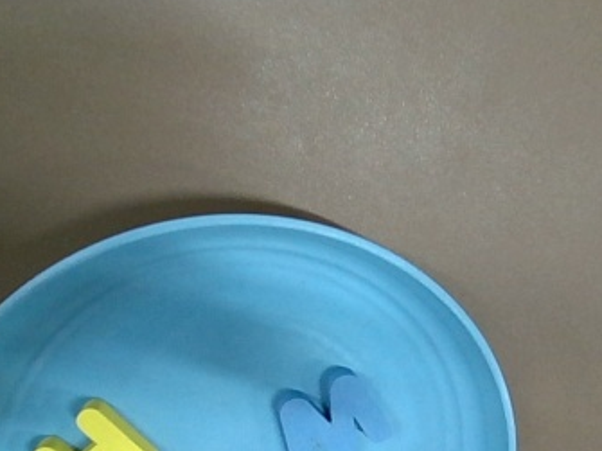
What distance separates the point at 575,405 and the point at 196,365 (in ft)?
0.50

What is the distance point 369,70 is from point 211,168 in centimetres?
6.0

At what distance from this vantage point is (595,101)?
0.24 m

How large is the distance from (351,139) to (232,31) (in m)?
0.05

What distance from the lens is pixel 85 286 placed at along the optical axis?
0.22 meters

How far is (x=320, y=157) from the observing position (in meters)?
0.23

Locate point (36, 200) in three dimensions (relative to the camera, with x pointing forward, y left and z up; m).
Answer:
(0.226, 0.080, 0.007)

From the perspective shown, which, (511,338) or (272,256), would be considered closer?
(272,256)

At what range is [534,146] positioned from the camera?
245mm

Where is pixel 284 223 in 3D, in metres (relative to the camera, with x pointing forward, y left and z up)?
(0.211, 0.004, 0.000)

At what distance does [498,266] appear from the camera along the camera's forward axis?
252mm

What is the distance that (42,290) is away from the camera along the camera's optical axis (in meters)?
0.21

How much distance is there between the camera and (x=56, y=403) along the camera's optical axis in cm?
23.2

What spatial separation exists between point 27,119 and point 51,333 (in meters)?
0.07

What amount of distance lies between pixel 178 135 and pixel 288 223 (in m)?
0.05

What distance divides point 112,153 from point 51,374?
0.07 metres

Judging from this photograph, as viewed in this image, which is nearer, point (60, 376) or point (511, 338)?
point (60, 376)

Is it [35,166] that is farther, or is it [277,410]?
[277,410]

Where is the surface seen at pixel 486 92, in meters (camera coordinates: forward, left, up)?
(0.239, -0.064, 0.045)

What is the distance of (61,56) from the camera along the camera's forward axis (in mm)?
220

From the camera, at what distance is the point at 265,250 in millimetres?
227
